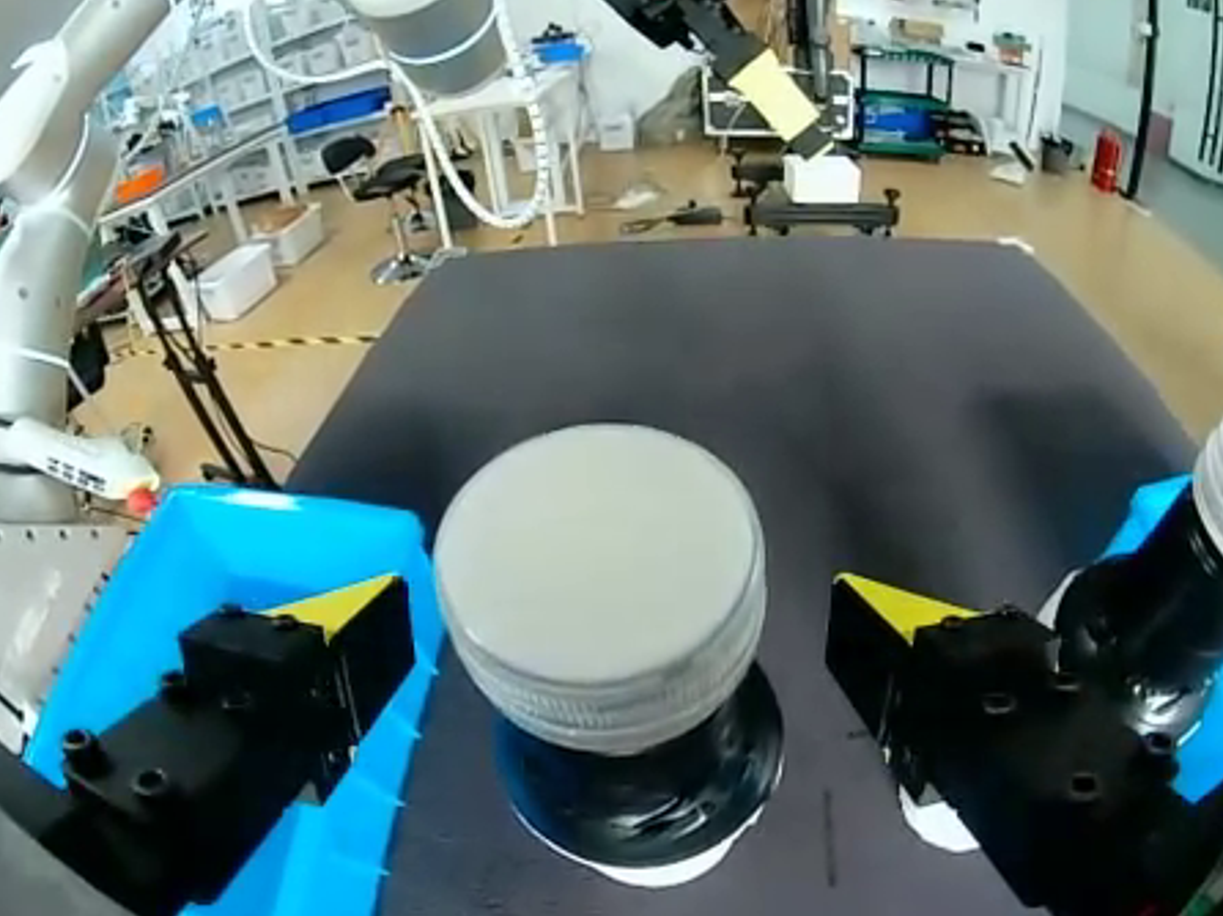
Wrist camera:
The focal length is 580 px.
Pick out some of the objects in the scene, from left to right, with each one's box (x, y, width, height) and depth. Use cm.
- white storage box: [197, 241, 80, 80]; 215.4 cm
- white storage box: [261, 203, 63, 63]; 264.4 cm
- black office chair: [321, 137, 129, 148]; 219.0 cm
- white storage box: [337, 25, 41, 41]; 319.5 cm
- black bottle white cap: [433, 425, 332, 332]; 7.3 cm
- blue plastic bin: [532, 38, 55, 28]; 270.1 cm
- white storage box: [598, 115, 38, 36]; 369.5 cm
- white storage box: [782, 154, 79, 52]; 225.7 cm
- red fire extinguisher: [1091, 129, 31, 66]; 277.4 cm

